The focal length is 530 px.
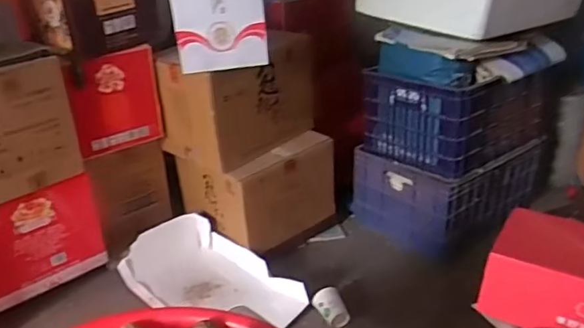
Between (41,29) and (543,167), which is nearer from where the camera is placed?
(41,29)

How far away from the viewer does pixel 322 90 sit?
168.2cm

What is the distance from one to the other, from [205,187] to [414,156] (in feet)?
1.905

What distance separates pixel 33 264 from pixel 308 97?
877mm

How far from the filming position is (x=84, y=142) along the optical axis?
135.6cm

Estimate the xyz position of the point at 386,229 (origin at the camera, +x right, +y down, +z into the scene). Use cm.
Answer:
(27.8, 19.4, 158.4)

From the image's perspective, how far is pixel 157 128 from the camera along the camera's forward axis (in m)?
1.462

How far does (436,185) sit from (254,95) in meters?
0.516

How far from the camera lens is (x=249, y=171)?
141.4 cm

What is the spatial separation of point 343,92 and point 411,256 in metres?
0.508

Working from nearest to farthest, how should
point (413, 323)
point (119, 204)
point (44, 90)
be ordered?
1. point (44, 90)
2. point (413, 323)
3. point (119, 204)

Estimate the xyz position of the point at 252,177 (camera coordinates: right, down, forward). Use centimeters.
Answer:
(-10.5, 3.8, 141.5)

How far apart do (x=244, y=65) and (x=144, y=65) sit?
301 millimetres

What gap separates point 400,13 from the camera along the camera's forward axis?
1.314 m

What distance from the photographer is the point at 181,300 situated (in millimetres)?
1424

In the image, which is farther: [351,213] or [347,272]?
[351,213]

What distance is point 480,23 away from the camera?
1.156 m

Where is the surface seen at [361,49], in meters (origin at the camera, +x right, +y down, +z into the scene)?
(0.190, -0.315, 1.514)

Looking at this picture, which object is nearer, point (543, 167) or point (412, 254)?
point (412, 254)

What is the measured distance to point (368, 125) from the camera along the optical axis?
1.514m

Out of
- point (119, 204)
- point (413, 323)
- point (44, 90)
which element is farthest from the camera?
point (119, 204)

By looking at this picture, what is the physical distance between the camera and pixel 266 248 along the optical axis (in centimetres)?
143.9

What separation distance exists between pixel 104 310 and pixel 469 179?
99.5 centimetres
